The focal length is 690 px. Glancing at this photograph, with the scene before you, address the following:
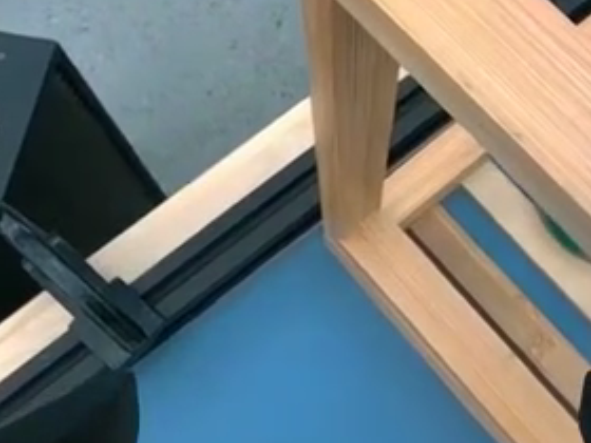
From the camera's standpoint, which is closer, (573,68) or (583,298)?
(573,68)

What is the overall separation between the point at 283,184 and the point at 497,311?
0.096m

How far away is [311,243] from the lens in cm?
28.0

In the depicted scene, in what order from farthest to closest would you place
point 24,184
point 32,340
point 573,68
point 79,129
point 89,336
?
1. point 79,129
2. point 24,184
3. point 32,340
4. point 89,336
5. point 573,68

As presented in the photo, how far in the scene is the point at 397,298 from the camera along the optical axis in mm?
238

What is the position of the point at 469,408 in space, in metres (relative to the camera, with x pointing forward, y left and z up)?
(0.238, -0.062, -0.067)

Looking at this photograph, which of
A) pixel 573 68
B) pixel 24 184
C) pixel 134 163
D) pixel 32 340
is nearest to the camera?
pixel 573 68

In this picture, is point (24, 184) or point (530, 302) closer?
point (530, 302)

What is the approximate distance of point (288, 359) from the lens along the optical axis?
26.4cm

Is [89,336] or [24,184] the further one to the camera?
[24,184]

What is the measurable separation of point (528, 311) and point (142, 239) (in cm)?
15.4

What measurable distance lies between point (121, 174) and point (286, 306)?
548mm

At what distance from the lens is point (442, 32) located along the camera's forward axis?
10.8cm

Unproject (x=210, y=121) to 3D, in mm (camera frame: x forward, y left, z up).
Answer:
(1198, 147, 170)

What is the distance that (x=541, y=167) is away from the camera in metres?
0.100

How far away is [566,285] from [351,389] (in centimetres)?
9.0

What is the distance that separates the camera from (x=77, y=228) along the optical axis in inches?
27.26

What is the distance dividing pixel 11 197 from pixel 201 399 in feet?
1.253

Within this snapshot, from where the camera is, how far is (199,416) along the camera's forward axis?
25.9 centimetres

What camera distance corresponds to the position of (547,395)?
0.228m

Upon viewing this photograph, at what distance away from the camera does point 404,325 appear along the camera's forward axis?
0.796 feet

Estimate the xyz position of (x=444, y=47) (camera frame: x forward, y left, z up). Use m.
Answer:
(0.107, -0.023, 0.026)

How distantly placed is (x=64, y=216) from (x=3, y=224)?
442 millimetres
